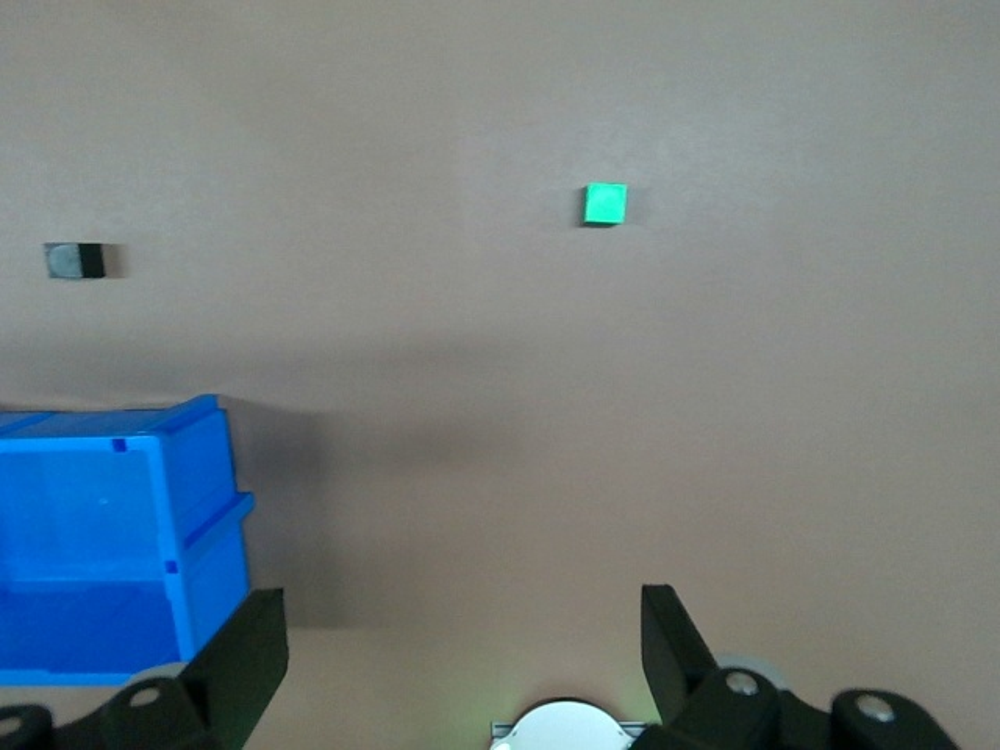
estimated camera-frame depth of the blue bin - 68.5 cm.
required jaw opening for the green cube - 3.8 cm.
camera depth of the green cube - 56.5 cm.
